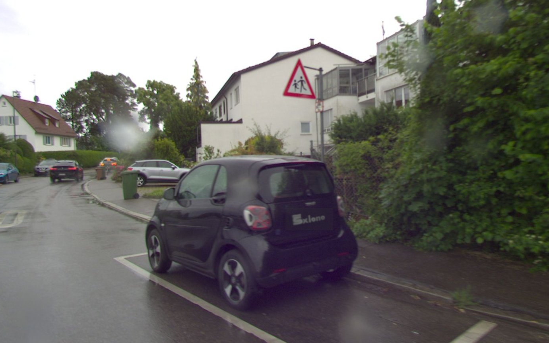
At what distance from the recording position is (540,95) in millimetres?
4616

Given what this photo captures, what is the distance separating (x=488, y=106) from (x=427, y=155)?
40.6 inches

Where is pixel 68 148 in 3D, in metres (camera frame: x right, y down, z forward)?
(-33.56, -3.76, 65.33)

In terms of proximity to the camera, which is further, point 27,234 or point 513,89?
point 27,234

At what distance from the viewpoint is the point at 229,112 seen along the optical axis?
33352 millimetres

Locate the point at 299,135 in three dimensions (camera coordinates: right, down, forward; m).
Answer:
(1.93, -2.69, 30.32)

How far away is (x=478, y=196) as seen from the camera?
212 inches

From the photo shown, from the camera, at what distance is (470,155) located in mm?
5896

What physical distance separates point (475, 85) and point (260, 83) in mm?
24917

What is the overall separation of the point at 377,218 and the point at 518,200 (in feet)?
7.30

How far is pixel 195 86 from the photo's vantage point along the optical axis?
34845 mm

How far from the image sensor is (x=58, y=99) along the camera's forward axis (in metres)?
78.6

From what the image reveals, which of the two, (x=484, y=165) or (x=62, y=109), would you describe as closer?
(x=484, y=165)

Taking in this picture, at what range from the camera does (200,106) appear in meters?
34.9

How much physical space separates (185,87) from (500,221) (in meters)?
33.1

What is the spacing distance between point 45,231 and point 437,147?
336 inches

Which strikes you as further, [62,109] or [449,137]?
[62,109]

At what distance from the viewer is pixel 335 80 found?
27.1 m

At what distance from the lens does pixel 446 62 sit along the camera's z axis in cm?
642

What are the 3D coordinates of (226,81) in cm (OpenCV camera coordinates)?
(-358, -666, 2993)

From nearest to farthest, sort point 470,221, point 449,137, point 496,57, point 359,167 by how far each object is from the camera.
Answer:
point 496,57 → point 470,221 → point 449,137 → point 359,167

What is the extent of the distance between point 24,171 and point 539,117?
47.7 metres

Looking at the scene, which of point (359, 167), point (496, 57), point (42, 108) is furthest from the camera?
point (42, 108)
